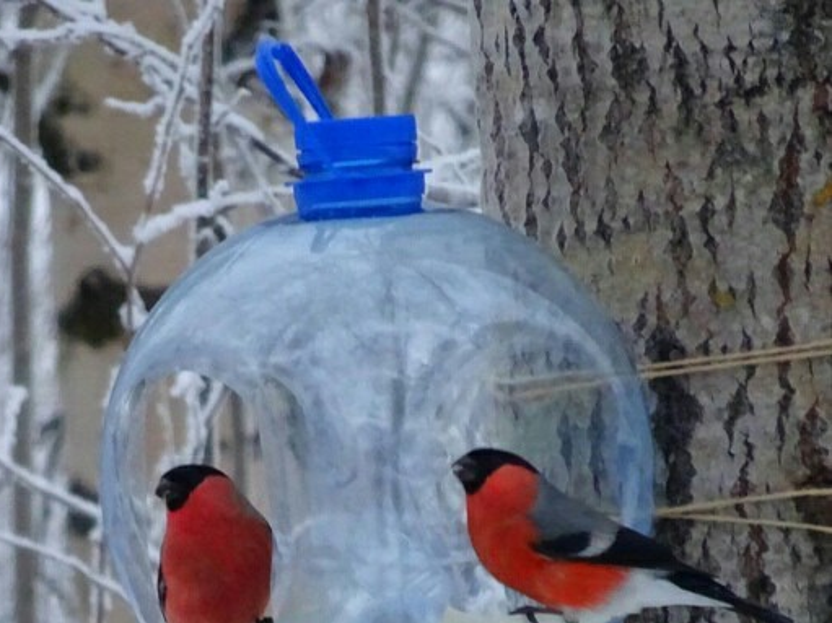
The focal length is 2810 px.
straight-line distance the red-breasted bullfinch located at (x=577, y=550) to the plastic bottle feeder located at (x=380, y=451) ... 9 centimetres
straight-line distance the blue plastic handle loop located at (x=295, y=74) to the blue plastic cap located at (x=344, y=150) ... 5 centimetres
the red-breasted bullfinch located at (x=577, y=550) camera range ... 111 centimetres
the blue plastic cap located at (x=344, y=150) est. width ... 6 centimetres
the blue plastic cap located at (x=344, y=150) length estimate ... 9 centimetres
depth reading for the blue plastic cap located at (x=344, y=150) ... 114 centimetres
